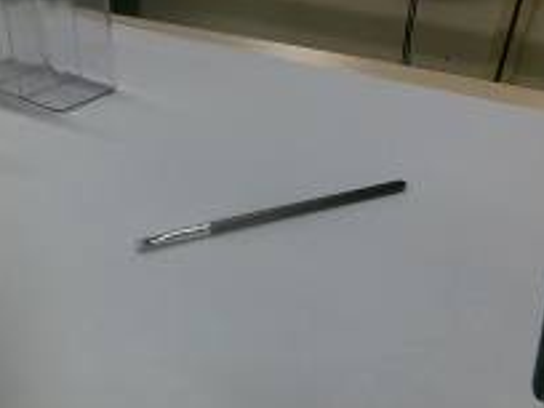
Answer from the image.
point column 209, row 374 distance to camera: 20.4 centimeters
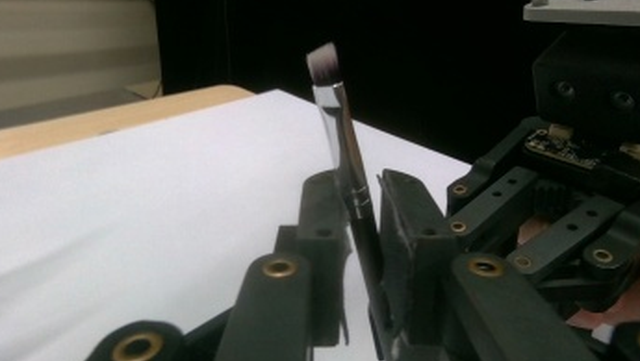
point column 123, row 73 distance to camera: 162.9 centimeters
